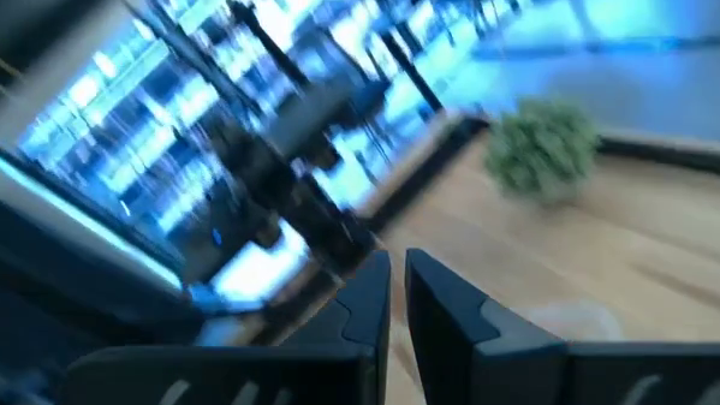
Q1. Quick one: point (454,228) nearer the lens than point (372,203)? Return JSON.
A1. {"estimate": true}

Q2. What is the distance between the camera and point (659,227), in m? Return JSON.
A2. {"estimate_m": 0.444}

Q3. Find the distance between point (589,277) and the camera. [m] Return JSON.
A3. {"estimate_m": 0.457}

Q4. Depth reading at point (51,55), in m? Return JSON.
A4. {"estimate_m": 2.707}

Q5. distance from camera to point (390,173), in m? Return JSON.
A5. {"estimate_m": 0.913}

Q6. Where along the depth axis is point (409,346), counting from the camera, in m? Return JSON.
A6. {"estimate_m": 0.559}

